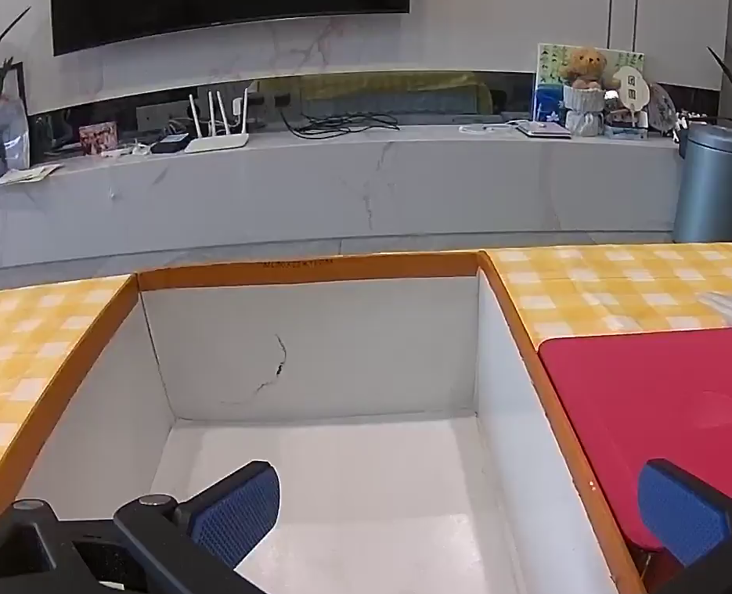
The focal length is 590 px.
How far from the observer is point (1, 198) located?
1.789m

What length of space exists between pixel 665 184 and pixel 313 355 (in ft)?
5.802

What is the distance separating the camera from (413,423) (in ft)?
1.212

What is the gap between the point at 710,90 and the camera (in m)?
1.834

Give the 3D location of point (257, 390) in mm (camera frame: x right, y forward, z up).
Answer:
(-70, 368, -58)

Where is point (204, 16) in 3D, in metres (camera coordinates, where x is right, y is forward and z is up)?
(-0.546, 1.686, 0.899)

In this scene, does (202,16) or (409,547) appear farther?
(202,16)

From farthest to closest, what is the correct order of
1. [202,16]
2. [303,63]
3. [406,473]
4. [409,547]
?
[303,63] → [202,16] → [406,473] → [409,547]

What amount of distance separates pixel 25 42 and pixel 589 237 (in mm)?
2171

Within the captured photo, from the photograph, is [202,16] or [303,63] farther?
[303,63]

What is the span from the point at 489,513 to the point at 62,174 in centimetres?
190.7

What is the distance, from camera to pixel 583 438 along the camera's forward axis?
18.2cm

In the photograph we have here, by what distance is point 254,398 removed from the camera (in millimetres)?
371

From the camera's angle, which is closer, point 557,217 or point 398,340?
point 398,340

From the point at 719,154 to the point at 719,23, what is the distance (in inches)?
26.61

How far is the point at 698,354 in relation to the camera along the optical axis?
219mm

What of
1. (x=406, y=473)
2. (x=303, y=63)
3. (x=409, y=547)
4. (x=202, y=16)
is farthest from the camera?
(x=303, y=63)

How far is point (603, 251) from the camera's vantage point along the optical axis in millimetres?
622

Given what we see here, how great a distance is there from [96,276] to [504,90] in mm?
1489

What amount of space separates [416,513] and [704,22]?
85.80 inches

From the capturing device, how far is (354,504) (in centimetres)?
31.3

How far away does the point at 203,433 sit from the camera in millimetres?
371

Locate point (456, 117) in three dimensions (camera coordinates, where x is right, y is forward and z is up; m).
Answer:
(0.295, 1.931, 0.621)
